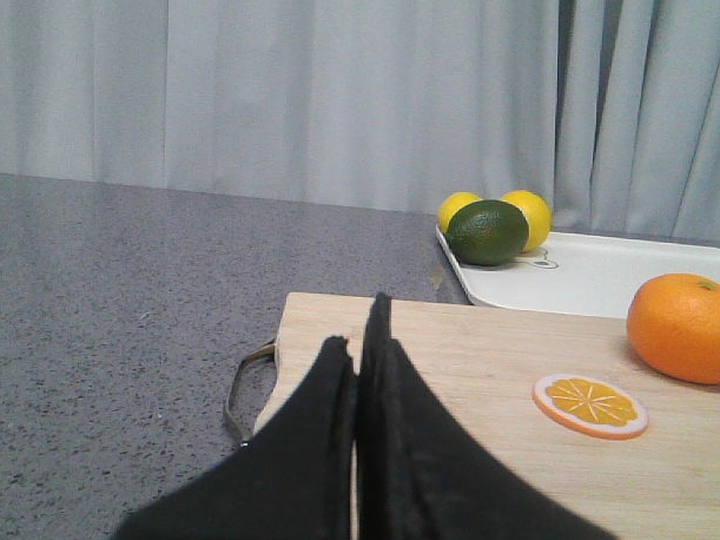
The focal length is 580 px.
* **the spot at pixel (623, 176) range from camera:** 30.7 in
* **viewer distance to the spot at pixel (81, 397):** 11.8 in
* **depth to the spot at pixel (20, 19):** 26.2 in
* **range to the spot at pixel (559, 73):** 28.8 in
